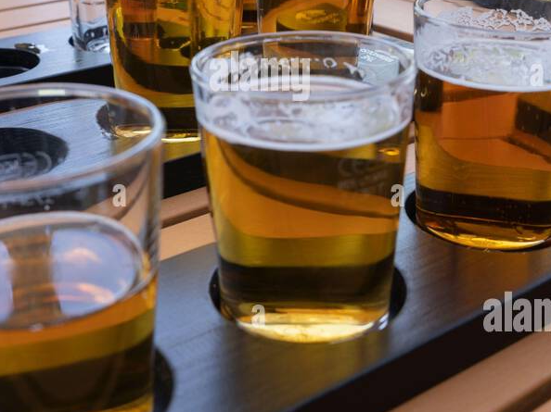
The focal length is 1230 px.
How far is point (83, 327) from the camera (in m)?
0.338
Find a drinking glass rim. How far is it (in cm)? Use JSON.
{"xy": [6, 94], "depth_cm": 36.3}
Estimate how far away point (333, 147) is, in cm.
36.8
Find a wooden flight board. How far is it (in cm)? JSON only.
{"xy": [275, 377], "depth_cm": 37.5}
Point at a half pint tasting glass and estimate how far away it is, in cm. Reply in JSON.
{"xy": [31, 268], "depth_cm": 35.0}
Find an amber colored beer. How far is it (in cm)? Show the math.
Location: (306, 178)
Edge pixels: (303, 33), (306, 342)
Apparent span = √((306 − 303)² + (342 − 33)²) = 309 px
Real span ≈ 9.6 cm
Depth = focal length × real span / apparent span = 1230 × 9.6 / 309 = 38.2 cm
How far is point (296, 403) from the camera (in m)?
0.364
